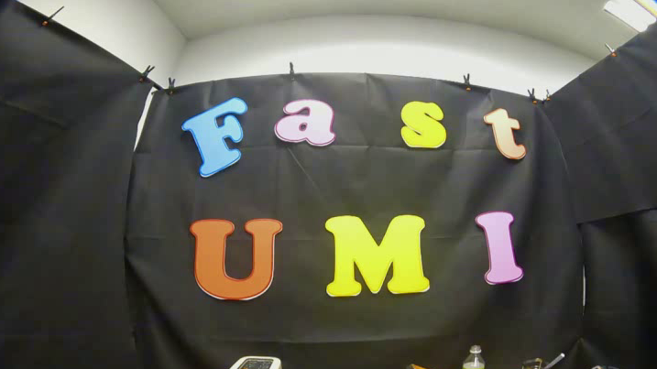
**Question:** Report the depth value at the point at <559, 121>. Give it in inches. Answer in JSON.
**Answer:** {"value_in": 44.6}

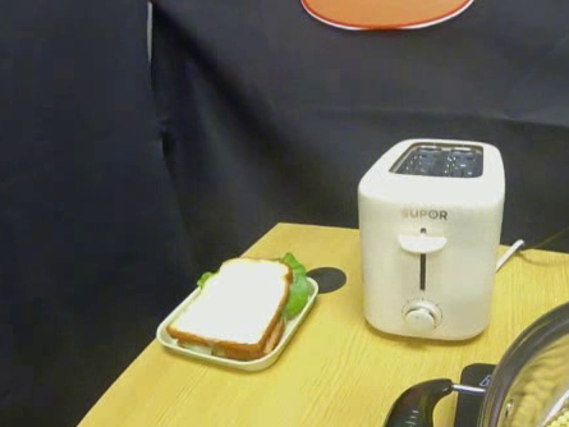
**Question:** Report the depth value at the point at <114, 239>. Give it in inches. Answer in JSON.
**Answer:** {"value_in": 25.8}

